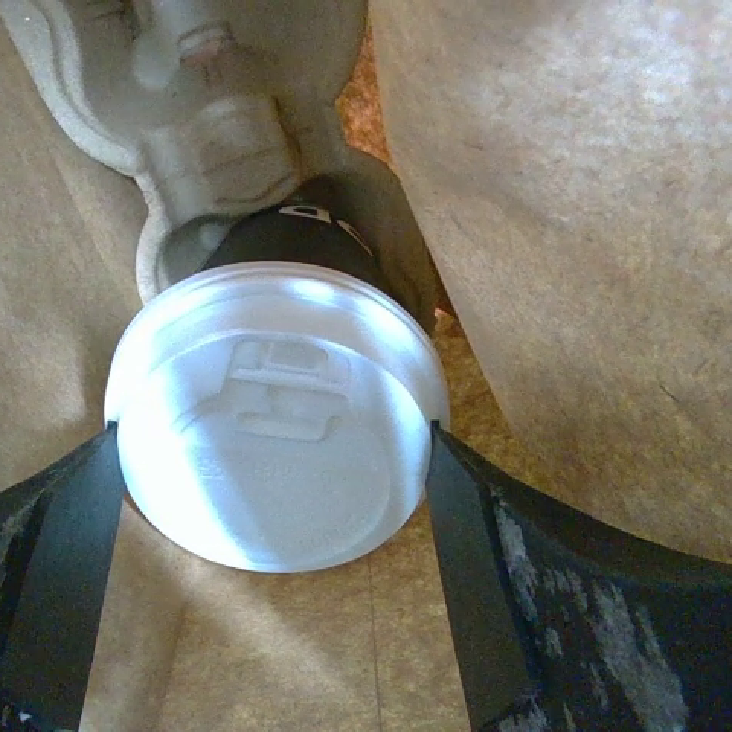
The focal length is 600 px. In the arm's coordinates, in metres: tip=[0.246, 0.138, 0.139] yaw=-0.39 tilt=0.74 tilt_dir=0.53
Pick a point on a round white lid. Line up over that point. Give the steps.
Round white lid: pixel (275, 395)
Going straight down, the gripper lands at: (273, 448)
Offset right in the image ≈ -0.004 m
Offset up in the image ≈ 0.017 m
Image right, in the arm's axes = (cos(yaw), sin(yaw)) = (cos(-0.39), sin(-0.39)) = (0.925, -0.380)
Image up, in the arm's axes = (-sin(yaw), cos(yaw)) = (0.380, 0.925)
Move = offset right × image right + offset up × image up = -0.004 × (0.925, -0.380) + 0.017 × (0.380, 0.925) = (0.003, 0.017) m
Goal = tip + move = (0.246, 0.138) + (0.003, 0.017) = (0.249, 0.155) m
Length of the move = √(0.003² + 0.017²) = 0.017 m
Lined up before moving (within 0.02 m)? 0.017 < 0.02, so yes
